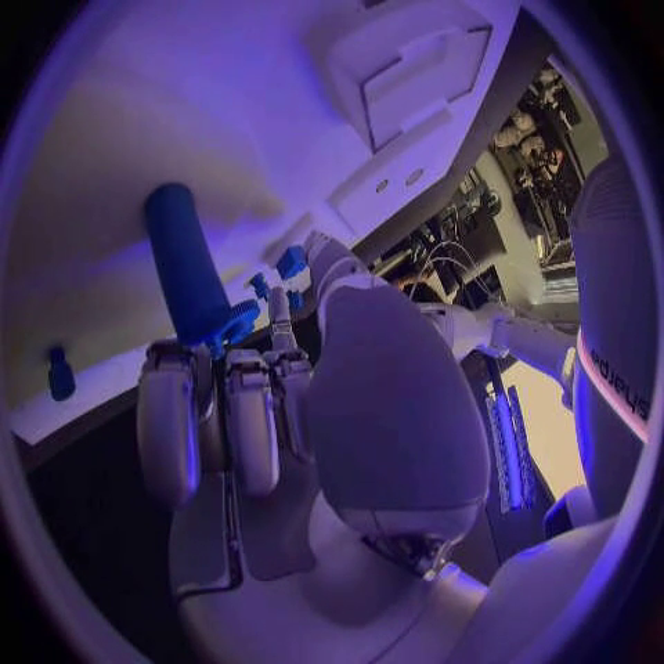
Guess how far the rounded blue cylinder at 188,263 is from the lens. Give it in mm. Estimated at 39 millimeters.
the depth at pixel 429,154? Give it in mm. The depth is 123 millimeters.
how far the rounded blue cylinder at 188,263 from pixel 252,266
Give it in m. The distance is about 0.109 meters.
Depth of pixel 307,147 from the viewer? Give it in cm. 7.4 centimeters, roughly.
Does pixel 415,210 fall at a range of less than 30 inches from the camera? Yes.
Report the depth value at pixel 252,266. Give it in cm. Depth: 14.0 centimeters.
